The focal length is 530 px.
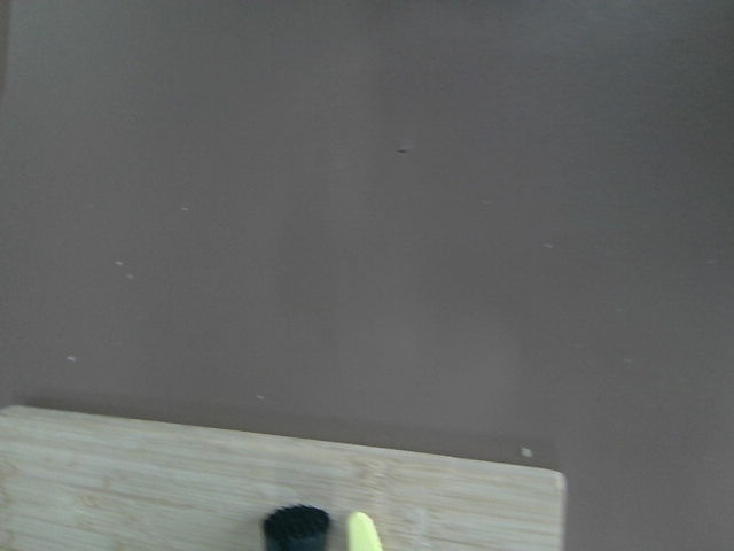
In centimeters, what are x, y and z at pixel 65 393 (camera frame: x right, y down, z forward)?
(-19.1, 7.5, 33.5)

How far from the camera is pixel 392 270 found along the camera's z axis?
0.27 meters

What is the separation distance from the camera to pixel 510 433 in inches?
10.04

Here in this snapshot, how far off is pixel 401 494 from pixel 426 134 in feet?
0.58

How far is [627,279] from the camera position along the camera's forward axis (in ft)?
0.79

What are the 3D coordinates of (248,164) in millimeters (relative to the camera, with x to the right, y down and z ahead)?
(-67, -61, 295)

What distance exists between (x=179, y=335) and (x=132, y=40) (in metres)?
0.18

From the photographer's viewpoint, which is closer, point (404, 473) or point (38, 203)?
point (404, 473)

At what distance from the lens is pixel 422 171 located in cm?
26.6

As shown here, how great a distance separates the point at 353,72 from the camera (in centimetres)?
27.6

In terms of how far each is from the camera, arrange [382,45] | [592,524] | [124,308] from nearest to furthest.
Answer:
[592,524], [382,45], [124,308]

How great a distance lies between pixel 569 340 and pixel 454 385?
58mm

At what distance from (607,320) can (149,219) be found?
256 mm

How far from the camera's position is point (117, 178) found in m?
0.32

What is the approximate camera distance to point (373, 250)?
27.5 centimetres

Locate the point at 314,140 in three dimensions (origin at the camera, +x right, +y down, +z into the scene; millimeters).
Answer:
(-29, -71, 283)

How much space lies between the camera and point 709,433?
0.23 m

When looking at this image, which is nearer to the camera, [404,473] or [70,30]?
[404,473]

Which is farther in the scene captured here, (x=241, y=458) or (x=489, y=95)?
(x=241, y=458)

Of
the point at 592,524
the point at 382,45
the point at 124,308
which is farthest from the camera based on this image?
the point at 124,308

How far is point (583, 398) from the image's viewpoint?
0.25 m

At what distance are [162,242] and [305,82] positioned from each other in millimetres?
125

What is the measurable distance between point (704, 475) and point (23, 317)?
394mm
